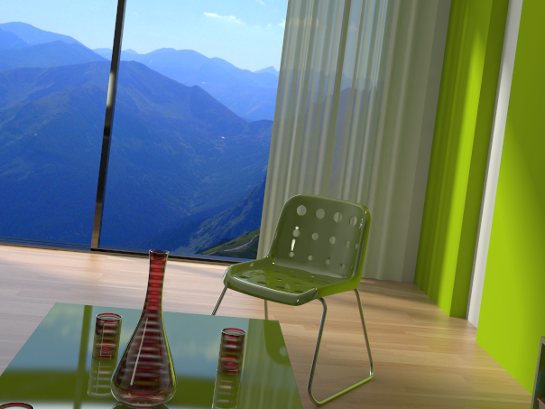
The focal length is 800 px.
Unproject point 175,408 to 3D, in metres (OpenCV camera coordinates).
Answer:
(-0.25, 0.52, 2.13)

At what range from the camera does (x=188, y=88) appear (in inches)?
454

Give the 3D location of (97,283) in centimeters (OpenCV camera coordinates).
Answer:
(-99, 45, 474)

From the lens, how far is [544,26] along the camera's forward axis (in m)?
3.79

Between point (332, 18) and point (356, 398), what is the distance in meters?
2.87

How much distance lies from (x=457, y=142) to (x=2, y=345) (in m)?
2.91

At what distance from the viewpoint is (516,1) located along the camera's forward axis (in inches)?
176

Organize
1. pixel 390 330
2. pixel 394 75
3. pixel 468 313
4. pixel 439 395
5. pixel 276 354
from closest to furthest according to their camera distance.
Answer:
pixel 276 354 → pixel 439 395 → pixel 390 330 → pixel 468 313 → pixel 394 75

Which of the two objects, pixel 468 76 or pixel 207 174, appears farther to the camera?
pixel 207 174

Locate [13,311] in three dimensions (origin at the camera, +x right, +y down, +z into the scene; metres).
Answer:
(-1.24, 0.51, 4.02)

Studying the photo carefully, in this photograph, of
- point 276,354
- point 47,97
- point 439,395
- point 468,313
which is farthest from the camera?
point 47,97

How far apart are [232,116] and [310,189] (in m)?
6.31

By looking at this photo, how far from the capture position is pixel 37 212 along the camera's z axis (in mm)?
11450

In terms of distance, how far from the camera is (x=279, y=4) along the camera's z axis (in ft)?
37.4

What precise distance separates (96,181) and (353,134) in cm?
684

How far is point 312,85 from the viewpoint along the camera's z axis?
17.6ft

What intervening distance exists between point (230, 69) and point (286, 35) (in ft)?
20.7

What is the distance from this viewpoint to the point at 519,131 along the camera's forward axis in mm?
3992

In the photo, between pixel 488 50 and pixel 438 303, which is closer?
pixel 488 50

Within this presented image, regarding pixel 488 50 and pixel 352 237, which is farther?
pixel 488 50

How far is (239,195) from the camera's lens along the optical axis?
1176 cm

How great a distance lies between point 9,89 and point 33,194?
1.46 metres

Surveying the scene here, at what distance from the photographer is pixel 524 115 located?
394 centimetres
